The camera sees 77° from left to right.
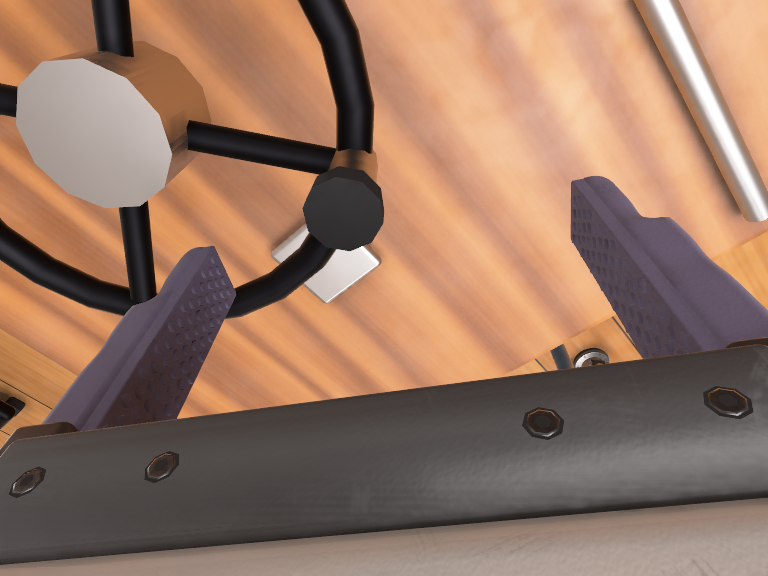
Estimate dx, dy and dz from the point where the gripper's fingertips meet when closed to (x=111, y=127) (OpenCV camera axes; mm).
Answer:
(-80, -31, -14)

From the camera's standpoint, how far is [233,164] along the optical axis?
11.66 inches

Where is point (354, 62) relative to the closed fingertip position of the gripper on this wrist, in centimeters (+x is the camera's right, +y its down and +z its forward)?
(-1.0, -5.1, -1.3)

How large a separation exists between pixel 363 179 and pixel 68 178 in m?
0.094

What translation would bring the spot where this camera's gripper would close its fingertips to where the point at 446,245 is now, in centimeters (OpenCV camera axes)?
(4.0, -1.4, 17.2)

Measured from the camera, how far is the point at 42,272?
7.18 inches

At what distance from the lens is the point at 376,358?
0.383 metres

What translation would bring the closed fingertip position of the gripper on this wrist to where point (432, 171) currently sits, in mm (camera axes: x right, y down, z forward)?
(28, -57, 143)

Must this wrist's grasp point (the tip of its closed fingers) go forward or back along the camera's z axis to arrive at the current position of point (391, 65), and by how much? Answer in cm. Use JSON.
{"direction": "forward", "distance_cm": 11.1}

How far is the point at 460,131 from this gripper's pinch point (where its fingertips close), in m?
0.157

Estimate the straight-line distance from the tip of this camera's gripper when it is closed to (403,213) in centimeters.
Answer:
16.4

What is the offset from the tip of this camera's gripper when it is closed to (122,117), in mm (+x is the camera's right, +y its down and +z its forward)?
(-76, -34, -16)

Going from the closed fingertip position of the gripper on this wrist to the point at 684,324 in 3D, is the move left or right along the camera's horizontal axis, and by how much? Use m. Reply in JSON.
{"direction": "right", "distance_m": 0.051}

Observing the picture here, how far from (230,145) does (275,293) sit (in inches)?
2.25

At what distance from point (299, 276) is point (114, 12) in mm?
96

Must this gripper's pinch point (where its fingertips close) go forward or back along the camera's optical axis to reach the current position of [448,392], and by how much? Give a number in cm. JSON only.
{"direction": "back", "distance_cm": 8.7}

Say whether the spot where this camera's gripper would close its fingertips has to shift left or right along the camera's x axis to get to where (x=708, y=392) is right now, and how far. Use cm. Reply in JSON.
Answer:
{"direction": "right", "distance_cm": 3.7}

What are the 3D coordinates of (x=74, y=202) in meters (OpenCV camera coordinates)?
(-0.202, -0.056, 0.313)

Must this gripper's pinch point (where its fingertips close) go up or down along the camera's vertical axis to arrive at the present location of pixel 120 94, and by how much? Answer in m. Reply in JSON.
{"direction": "up", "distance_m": 0.039}

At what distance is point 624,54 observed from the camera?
0.842 feet
